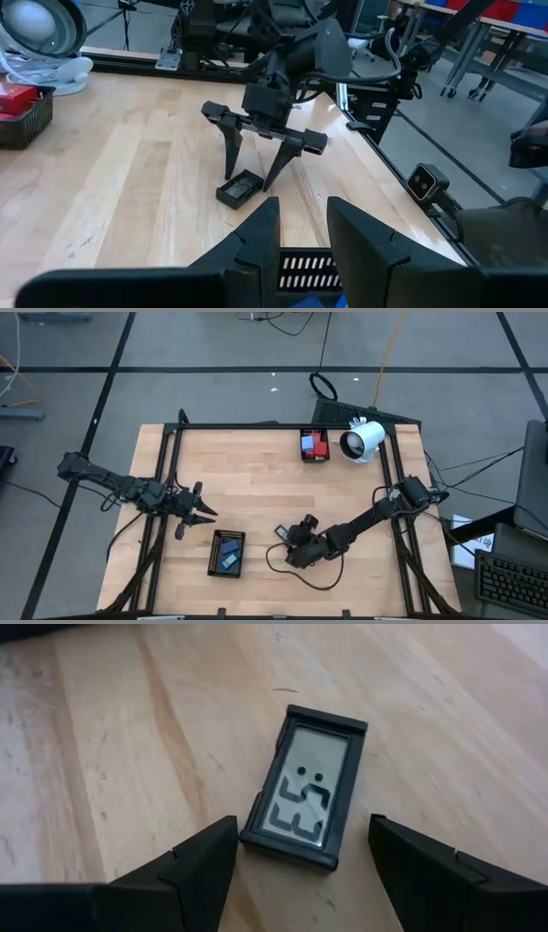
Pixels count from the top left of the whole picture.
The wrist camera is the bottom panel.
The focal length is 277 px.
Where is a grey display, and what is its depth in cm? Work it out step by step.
Pixel: (306, 799)
Edges: (266, 776), (350, 797)
Apparent size = √((350 - 266)² + (797 - 776)²) = 87 px
Real size ≈ 3.2 cm
Distance = focal length × real size / apparent size = 277 × 3.2 / 87 = 10.2 cm
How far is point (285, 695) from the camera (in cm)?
13.4
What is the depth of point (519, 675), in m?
0.138
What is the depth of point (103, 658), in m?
0.143
